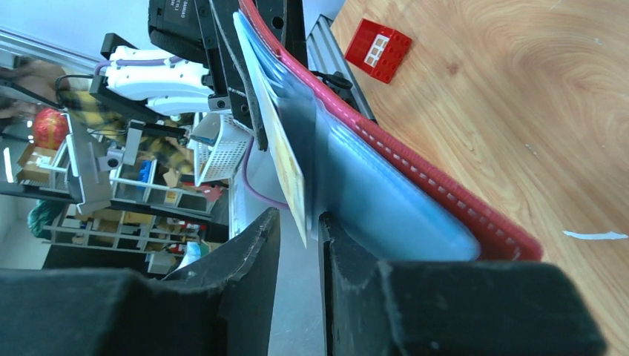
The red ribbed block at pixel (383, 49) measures 63 mm across.
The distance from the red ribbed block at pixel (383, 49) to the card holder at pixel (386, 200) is 361 mm.
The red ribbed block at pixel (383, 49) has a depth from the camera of 410 mm.
